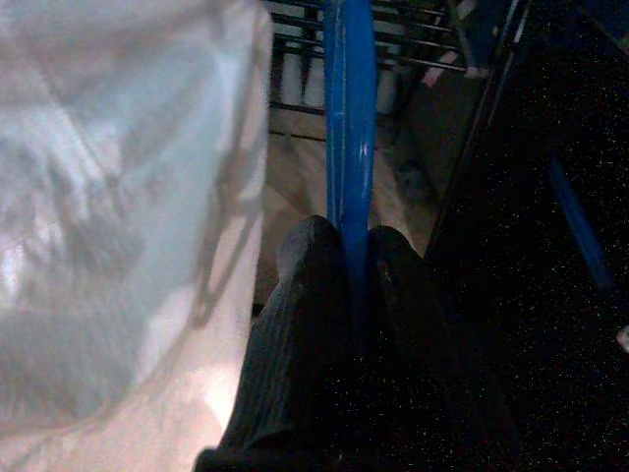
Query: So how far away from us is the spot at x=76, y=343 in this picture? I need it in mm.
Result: 226 mm
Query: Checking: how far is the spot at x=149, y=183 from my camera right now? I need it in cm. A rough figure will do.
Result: 21 cm
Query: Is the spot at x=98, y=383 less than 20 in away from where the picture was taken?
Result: yes
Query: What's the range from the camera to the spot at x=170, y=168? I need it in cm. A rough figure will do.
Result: 21 cm
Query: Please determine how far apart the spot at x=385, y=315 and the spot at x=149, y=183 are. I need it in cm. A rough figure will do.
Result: 18 cm
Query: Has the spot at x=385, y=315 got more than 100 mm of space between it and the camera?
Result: no
